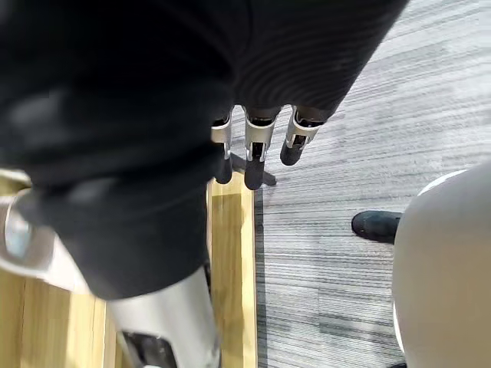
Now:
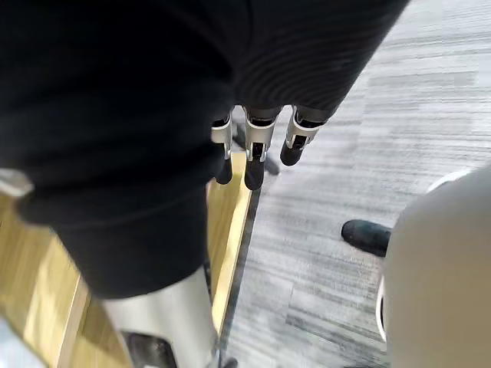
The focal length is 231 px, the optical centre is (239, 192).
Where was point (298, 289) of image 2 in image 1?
[324, 294]
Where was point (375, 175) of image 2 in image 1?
[371, 163]
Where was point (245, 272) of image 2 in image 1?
[267, 289]
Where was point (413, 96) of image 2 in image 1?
[389, 78]
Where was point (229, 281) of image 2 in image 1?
[252, 302]
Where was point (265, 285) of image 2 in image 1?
[290, 297]
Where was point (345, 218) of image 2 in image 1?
[352, 213]
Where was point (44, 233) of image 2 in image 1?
[59, 301]
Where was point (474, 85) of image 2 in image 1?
[449, 54]
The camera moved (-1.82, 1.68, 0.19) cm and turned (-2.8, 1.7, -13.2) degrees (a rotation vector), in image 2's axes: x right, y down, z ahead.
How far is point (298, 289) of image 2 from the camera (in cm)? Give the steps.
Same point in image 1: (324, 294)
Lens distortion: small
Corrected for the turn = (324, 294) rotated by (2.8, -1.7, 13.2) degrees = (291, 295)
Parallax in x = 291 − 298 = -7 px, too small to triangulate
Depth by eye ≈ 56.3 cm
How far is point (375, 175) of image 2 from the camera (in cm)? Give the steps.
Same point in image 1: (371, 163)
Lens distortion: small
Corrected for the turn = (371, 163) rotated by (2.8, -1.7, 13.2) degrees = (367, 182)
Parallax in x = 367 − 375 = -8 px, too small to triangulate
Depth by eye ≈ 53.3 cm
